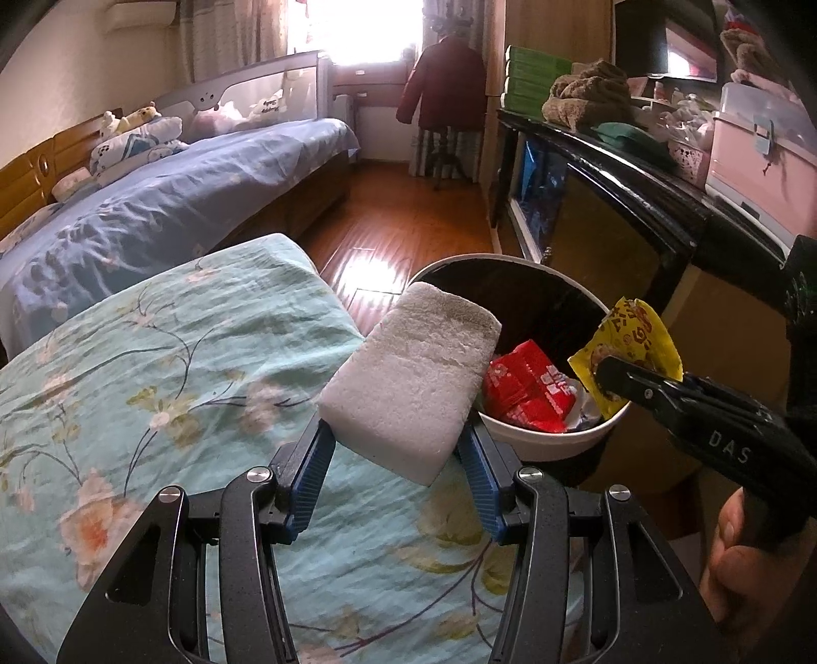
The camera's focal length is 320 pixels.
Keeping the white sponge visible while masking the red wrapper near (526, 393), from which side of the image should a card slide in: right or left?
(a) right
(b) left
(a)
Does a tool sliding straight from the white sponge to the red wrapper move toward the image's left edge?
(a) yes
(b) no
(b)
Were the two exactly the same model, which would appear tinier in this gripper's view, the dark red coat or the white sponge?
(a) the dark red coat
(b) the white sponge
(a)
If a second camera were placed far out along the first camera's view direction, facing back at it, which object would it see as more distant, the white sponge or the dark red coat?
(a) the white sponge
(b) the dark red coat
(a)
